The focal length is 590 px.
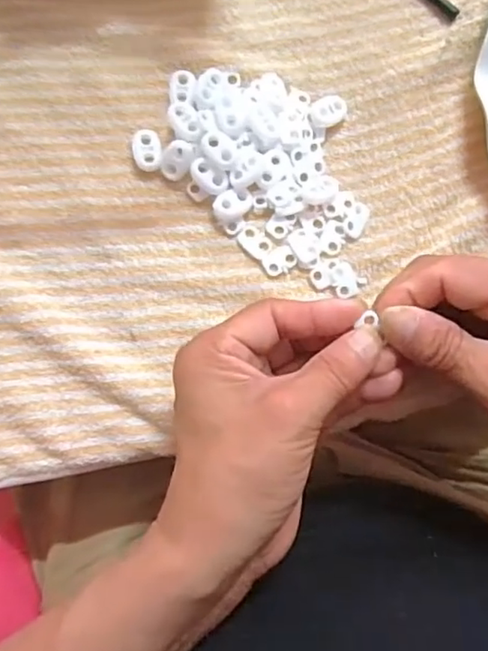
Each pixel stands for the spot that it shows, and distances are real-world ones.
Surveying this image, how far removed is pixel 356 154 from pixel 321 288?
0.08 meters

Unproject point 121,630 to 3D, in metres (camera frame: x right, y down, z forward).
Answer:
(-0.048, 0.119, 0.236)

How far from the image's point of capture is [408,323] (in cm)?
26.1

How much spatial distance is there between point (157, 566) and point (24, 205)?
0.20 m

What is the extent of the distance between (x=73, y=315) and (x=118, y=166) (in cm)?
8.4

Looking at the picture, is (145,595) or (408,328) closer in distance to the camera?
(145,595)

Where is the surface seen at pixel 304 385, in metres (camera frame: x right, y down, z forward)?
(0.025, 0.025, 0.243)

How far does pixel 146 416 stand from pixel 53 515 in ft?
0.36

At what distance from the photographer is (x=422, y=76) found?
327mm

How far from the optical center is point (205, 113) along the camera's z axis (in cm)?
30.9

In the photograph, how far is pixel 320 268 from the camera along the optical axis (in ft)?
1.04

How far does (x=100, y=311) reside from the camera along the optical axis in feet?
1.02

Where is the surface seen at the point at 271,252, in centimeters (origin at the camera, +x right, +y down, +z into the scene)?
(1.5, -4.0, 31.6)

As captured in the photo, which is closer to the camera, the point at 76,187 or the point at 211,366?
the point at 211,366

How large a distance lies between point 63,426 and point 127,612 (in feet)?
0.34

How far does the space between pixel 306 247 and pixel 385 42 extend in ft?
0.43

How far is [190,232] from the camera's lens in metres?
0.32

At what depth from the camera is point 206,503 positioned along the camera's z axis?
22.7 cm

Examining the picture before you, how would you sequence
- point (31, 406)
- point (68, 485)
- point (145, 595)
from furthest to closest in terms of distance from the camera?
point (68, 485) → point (31, 406) → point (145, 595)

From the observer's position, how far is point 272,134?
0.31 meters

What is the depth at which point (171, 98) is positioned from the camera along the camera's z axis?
31.4 centimetres

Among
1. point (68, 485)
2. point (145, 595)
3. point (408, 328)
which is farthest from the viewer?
point (68, 485)

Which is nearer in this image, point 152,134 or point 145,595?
point 145,595
